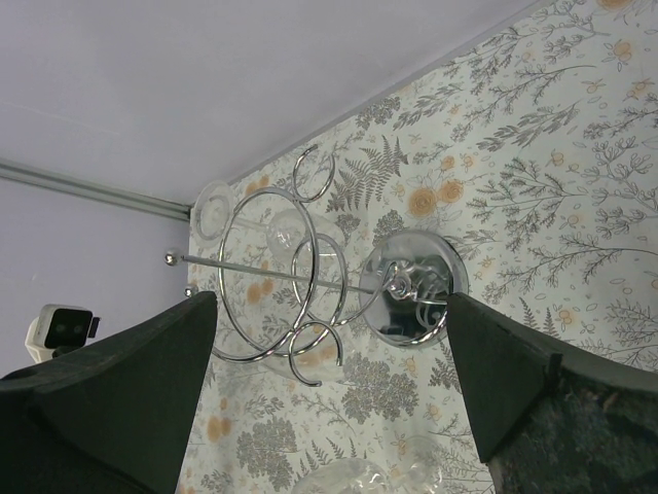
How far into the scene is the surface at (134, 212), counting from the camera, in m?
0.912 metres
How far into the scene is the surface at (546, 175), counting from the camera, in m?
0.419 metres
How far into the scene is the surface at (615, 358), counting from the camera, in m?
0.353 metres
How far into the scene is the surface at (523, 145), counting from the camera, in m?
0.441 metres
